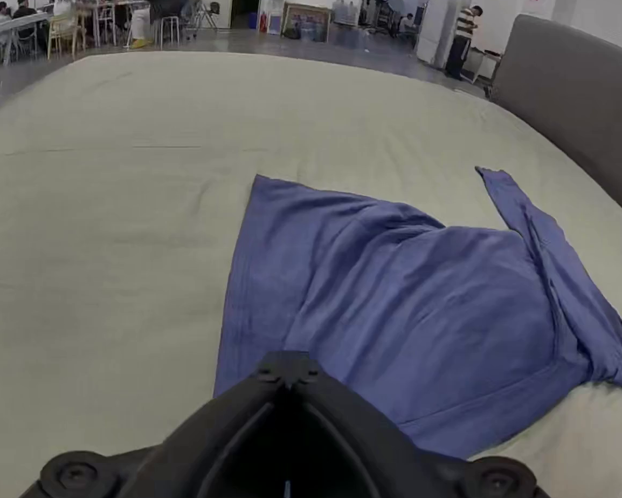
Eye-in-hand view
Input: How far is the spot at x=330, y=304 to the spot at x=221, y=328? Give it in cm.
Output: Just about 9.7 centimeters.
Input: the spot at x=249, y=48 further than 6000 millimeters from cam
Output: no
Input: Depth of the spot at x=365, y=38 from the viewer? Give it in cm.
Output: 527.8 centimeters from the camera.
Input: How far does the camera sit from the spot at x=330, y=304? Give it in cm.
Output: Its depth is about 27.1 centimeters.
